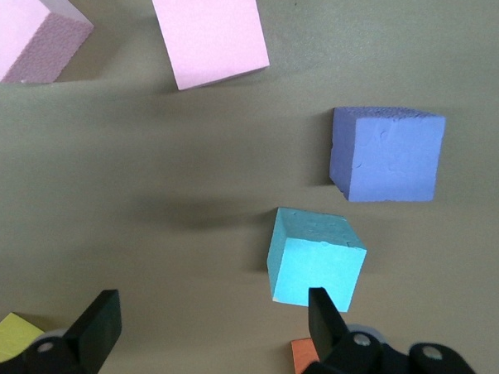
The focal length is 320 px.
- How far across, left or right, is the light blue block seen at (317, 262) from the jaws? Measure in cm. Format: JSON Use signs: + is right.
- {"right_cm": 7.3}
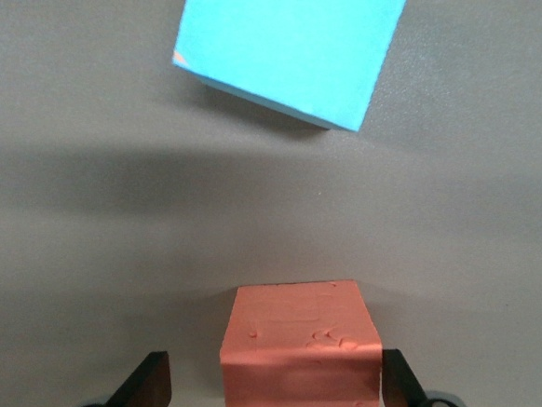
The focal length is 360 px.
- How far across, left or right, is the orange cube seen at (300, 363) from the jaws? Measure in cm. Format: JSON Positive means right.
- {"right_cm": 1.1}
